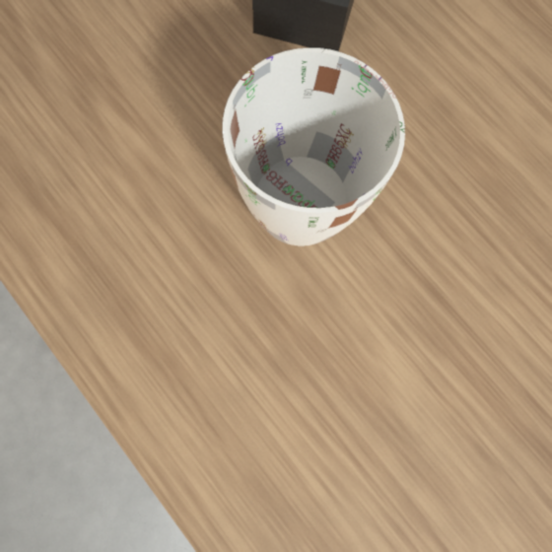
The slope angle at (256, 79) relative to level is 88 degrees.
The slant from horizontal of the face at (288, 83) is 85 degrees.
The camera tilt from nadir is 15 degrees.
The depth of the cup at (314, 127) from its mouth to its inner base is 8.3 centimeters.
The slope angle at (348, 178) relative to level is 77 degrees.
